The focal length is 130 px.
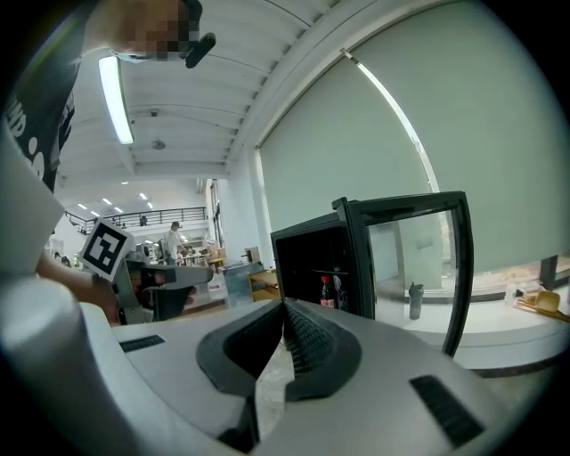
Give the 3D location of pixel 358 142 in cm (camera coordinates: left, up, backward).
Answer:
(-54.7, 67.9, -85.6)

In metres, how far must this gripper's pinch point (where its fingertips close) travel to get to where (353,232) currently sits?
0.160

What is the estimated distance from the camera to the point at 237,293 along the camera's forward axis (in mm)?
1491

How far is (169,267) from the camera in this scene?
14.5 centimetres

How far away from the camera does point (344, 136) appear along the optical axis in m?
0.937

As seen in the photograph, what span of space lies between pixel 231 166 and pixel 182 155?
1.008 m

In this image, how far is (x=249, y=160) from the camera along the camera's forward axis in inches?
76.93

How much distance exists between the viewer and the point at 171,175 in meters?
2.055

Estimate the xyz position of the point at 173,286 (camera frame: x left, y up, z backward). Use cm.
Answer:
(15.4, -7.6, -14.3)

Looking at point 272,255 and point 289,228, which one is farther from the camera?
point 272,255

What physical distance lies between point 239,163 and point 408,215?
2581 mm

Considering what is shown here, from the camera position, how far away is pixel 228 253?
132.49 inches

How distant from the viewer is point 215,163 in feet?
8.619

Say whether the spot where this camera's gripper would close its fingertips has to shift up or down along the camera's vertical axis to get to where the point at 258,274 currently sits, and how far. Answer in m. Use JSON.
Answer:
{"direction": "down", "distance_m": 0.469}

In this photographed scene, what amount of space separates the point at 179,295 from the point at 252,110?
7.466 ft

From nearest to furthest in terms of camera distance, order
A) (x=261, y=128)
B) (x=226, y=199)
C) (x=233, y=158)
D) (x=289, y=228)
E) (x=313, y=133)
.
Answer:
1. (x=289, y=228)
2. (x=313, y=133)
3. (x=261, y=128)
4. (x=233, y=158)
5. (x=226, y=199)

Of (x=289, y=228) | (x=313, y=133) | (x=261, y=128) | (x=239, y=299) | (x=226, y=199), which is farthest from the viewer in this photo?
(x=226, y=199)

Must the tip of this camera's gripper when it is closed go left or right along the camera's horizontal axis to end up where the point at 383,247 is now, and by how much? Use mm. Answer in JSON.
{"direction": "right", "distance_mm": 197}

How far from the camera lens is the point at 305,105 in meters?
1.178

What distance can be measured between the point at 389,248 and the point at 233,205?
2.739 metres

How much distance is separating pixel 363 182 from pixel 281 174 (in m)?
1.035

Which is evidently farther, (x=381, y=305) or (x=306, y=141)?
(x=306, y=141)

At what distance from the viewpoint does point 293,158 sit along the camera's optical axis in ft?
4.718

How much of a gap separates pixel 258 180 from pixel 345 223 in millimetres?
1972

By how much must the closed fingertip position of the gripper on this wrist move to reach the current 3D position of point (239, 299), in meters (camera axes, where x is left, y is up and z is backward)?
(0.576, -0.788, -1.379)

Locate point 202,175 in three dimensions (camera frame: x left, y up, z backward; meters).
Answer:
(1.776, 1.167, -2.449)

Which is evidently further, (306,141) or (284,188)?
(284,188)
